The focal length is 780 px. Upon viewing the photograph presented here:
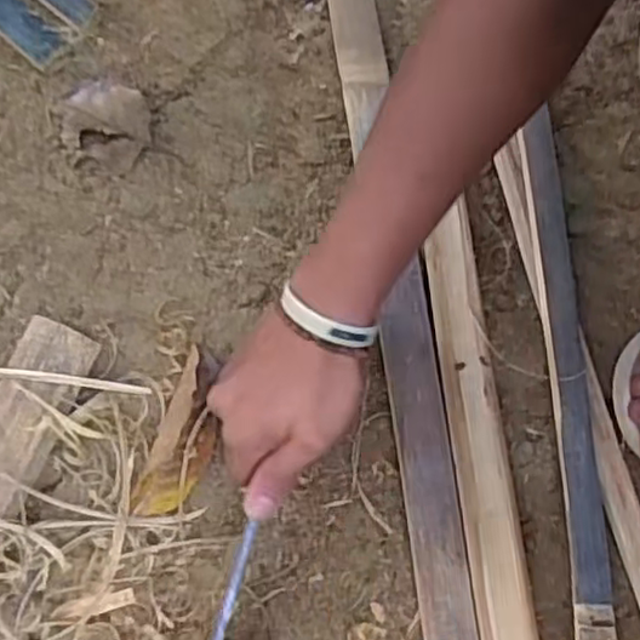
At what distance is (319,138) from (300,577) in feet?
1.042

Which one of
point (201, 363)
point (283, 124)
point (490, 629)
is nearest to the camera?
point (490, 629)

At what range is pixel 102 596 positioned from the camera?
501mm

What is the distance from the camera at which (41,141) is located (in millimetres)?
630

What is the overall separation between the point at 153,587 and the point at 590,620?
0.915 feet

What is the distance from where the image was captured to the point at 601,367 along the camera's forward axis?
0.532 meters

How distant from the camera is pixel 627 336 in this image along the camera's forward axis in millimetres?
539

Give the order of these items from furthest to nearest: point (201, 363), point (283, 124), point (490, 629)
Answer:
point (283, 124) > point (201, 363) > point (490, 629)

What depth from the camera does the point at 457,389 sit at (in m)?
0.512

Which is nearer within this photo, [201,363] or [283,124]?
[201,363]

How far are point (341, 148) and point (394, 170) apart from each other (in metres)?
0.197

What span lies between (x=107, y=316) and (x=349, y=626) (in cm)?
27.3

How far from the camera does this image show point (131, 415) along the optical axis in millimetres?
541

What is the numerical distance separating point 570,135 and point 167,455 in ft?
1.209

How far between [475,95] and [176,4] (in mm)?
350

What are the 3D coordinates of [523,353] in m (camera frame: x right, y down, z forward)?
(0.142, 0.025, 0.531)

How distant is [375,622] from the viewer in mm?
480

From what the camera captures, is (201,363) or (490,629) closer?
(490,629)

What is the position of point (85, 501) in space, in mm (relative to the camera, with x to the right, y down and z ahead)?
(-153, 122, 525)

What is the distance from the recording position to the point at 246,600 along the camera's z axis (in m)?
0.491

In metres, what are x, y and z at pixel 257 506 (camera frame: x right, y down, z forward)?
(-0.035, 0.110, 0.453)

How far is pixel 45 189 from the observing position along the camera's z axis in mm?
616
